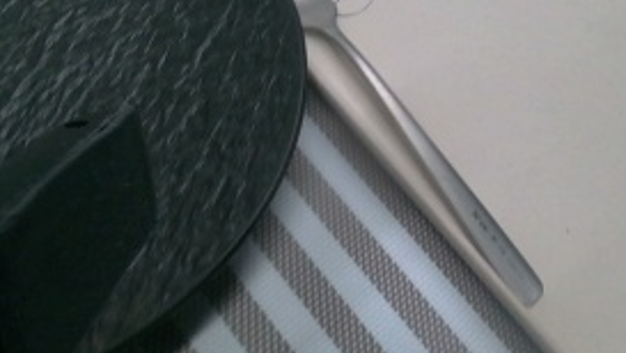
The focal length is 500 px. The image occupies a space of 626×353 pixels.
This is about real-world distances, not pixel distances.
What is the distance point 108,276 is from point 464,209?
13.0cm

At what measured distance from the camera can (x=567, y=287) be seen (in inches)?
6.87

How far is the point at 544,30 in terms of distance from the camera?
0.222 metres

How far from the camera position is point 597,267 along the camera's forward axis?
0.179 meters

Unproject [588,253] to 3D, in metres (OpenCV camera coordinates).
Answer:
(0.106, 0.030, 0.181)

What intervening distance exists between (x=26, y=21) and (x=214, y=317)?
0.388 feet

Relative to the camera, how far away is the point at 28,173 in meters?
0.067

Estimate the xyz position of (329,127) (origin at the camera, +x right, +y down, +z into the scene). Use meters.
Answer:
(0.007, -0.019, 0.191)

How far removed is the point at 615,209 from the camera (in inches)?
7.46

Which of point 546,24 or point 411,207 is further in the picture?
point 546,24

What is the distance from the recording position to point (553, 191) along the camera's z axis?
0.190 meters

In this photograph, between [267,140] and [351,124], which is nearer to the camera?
[267,140]

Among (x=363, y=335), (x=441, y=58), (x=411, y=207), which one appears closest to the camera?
(x=363, y=335)

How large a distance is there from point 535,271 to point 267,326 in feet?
0.320

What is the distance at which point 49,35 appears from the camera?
177 millimetres

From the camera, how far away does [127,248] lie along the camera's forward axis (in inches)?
3.24

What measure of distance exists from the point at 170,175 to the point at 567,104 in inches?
6.51

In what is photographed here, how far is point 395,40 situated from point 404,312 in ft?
0.372

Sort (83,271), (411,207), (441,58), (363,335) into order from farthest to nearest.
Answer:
(441,58) → (411,207) → (363,335) → (83,271)

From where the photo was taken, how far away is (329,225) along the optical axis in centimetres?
17.5

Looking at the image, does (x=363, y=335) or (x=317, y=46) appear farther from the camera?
(x=317, y=46)

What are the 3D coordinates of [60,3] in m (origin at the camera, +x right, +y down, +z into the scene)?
(-0.087, -0.061, 0.183)

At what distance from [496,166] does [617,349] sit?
0.079 m
